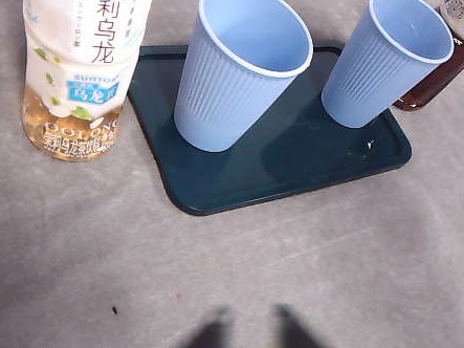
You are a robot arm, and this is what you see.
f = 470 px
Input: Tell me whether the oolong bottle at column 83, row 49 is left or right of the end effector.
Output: left
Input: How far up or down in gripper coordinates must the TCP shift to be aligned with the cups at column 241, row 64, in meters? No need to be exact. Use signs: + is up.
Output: 0.05
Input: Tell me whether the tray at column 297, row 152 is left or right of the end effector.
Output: right
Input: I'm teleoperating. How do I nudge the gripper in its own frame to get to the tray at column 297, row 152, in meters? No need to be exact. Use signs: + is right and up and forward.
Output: (0.04, -0.03, 0.32)
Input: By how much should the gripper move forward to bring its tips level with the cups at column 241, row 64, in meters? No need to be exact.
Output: 0.20
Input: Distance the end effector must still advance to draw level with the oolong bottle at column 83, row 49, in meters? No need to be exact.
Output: 0.16
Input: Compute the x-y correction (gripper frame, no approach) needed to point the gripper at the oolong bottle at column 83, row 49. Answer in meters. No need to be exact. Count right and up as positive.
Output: (-0.09, 0.06)
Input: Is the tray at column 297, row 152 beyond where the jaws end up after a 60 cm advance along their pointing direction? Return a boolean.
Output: False
